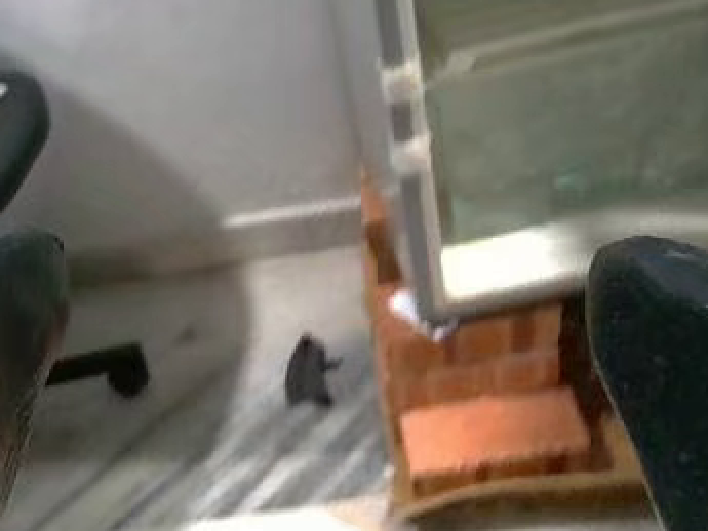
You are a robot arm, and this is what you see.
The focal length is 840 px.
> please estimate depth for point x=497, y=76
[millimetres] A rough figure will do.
Its depth is about 850 mm.
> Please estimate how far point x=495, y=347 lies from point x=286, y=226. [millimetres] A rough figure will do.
It's about 461 mm.
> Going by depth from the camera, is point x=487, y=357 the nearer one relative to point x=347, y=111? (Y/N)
Y
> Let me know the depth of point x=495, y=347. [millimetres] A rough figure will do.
975 mm.
